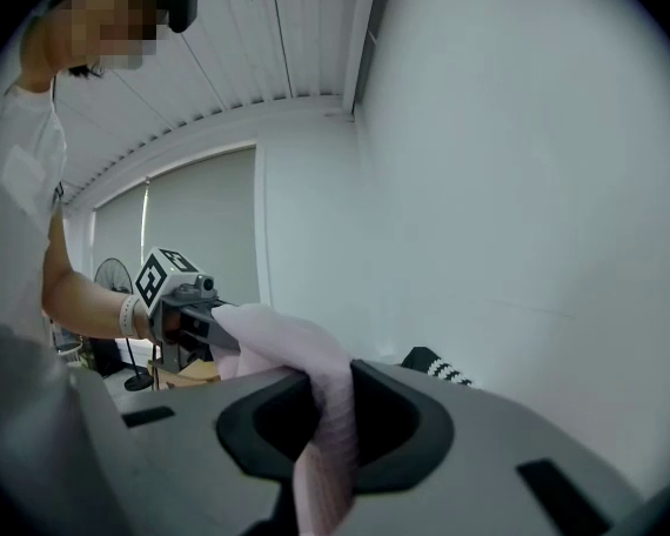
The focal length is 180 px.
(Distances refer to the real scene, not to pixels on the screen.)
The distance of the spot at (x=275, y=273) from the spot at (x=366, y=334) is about 97.1 centimetres.
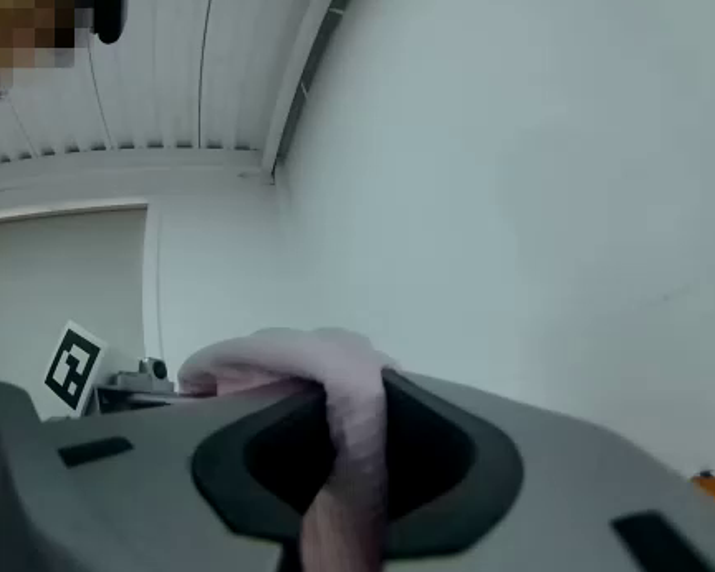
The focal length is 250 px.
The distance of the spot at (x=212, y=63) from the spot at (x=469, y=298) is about 191.1 centimetres.
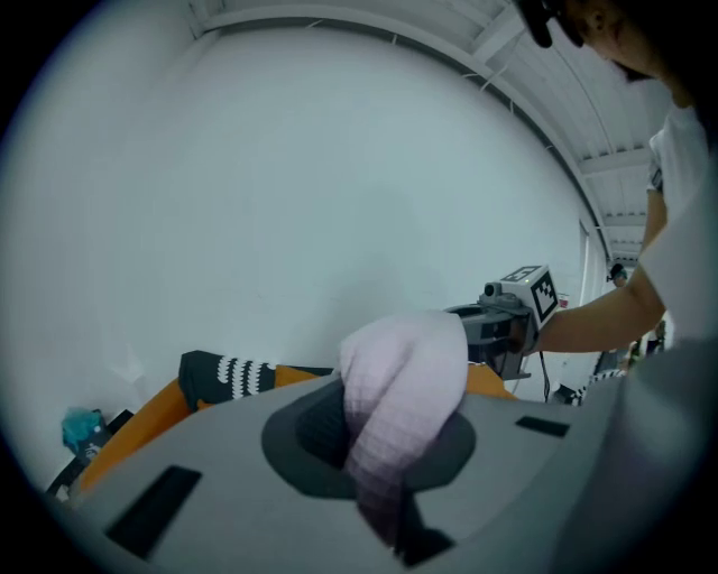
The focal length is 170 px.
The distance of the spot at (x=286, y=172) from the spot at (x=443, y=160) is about 69.3 centimetres.
